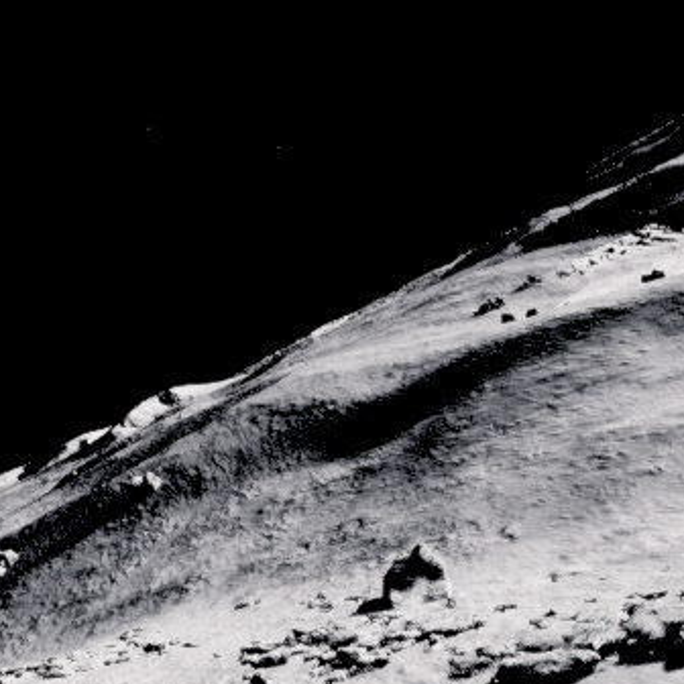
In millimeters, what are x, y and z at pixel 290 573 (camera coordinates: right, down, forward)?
(-3815, 17826, 52440)

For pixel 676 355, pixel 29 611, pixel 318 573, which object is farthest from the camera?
pixel 29 611

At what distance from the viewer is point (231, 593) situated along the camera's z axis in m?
54.7

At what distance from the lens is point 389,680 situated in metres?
18.6

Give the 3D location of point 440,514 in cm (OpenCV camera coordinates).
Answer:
(691, 1168, 4526)

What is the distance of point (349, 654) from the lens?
2094 cm

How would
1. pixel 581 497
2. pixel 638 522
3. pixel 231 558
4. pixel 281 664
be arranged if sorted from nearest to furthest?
pixel 281 664 < pixel 638 522 < pixel 581 497 < pixel 231 558

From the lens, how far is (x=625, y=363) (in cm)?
5997

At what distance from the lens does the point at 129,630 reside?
178ft

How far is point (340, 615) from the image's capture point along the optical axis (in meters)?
32.0

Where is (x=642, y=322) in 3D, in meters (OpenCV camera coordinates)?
(33.12, -2.12, 69.83)

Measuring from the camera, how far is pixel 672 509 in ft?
96.1

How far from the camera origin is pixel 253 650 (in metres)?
25.8

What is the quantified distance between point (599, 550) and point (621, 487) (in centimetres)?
652

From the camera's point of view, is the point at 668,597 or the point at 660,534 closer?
the point at 668,597

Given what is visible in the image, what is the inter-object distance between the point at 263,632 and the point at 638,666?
21417mm

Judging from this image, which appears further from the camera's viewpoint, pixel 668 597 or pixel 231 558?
pixel 231 558

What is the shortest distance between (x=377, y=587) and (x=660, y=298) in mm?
55239

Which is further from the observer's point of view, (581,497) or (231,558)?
(231,558)

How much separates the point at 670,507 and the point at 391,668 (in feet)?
55.8

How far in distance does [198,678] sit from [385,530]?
2706 cm

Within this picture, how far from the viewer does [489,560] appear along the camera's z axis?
33.5 m

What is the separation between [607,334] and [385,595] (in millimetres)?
50036
